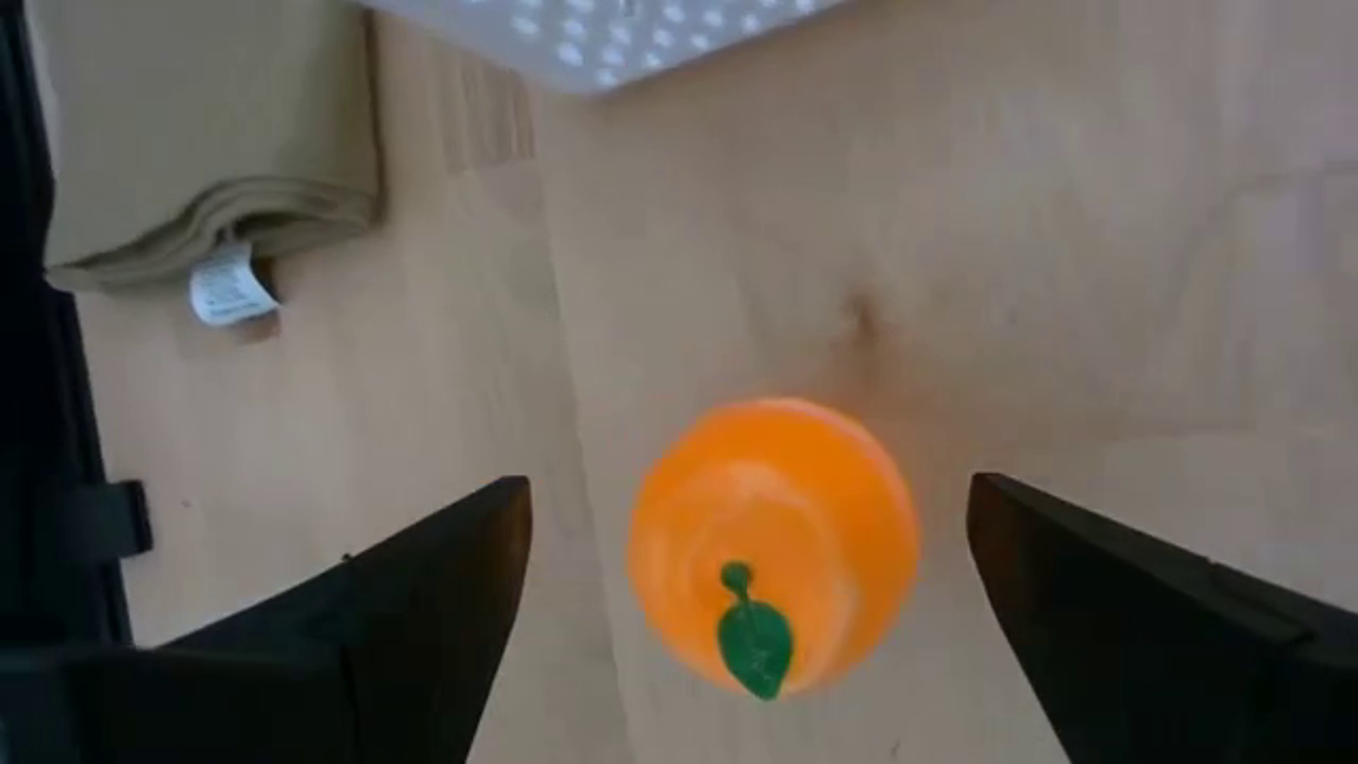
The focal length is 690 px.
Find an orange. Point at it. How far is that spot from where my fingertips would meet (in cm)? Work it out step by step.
Where the fingertips would meet: pixel (749, 502), depth ≈ 10.9 cm
Orange: pixel (775, 527), depth ≈ 10.4 cm
Ahead = object depth - fingertip depth = 10.4 - 10.9 = -0.5 cm
Right of the fingertips ≈ 0.3 cm
Down from the fingertips ≈ 0.3 cm
Straight-line distance = √(ahead² + right² + down²) = √((-0.5)² + 0.3² + 0.3²) = 0.7 cm
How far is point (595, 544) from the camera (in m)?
0.169
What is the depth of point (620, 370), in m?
0.164
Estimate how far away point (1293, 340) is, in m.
0.121
